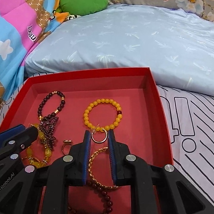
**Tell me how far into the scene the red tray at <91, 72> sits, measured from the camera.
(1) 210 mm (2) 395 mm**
(1)

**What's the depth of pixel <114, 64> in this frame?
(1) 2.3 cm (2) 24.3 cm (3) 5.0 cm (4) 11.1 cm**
(2)

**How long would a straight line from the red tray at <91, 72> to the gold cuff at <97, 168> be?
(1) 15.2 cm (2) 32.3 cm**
(1)

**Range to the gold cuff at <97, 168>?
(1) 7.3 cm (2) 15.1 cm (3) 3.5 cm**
(2)

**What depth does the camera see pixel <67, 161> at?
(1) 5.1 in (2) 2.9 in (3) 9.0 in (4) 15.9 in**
(2)

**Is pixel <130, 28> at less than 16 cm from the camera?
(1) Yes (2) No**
(2)

